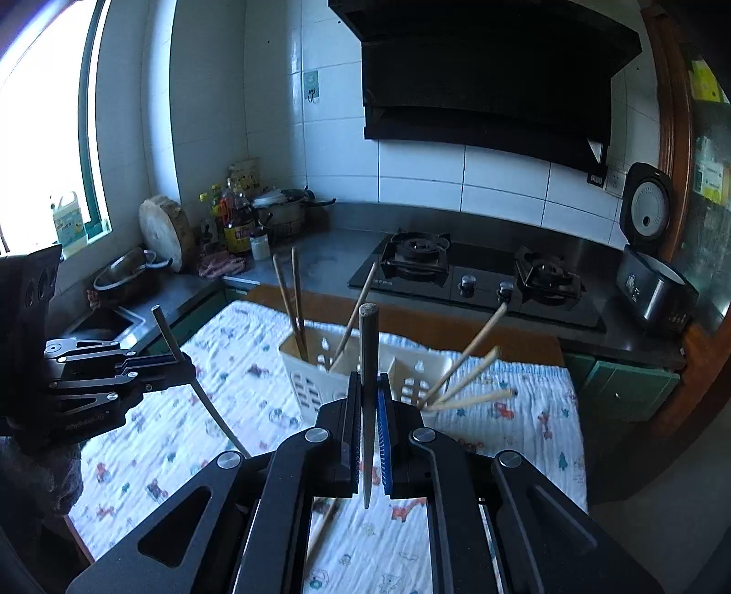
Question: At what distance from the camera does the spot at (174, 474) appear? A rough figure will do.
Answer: Approx. 11 in

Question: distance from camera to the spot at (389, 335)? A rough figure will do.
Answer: Approx. 22 in

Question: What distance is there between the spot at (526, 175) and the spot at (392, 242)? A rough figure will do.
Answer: Approx. 23 in

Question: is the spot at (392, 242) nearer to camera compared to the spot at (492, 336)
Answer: No

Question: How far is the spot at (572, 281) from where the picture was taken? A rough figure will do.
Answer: Approx. 27 in

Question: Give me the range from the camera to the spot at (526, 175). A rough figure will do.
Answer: Approx. 32 in

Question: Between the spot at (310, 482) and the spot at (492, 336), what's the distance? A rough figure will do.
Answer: Approx. 22 in

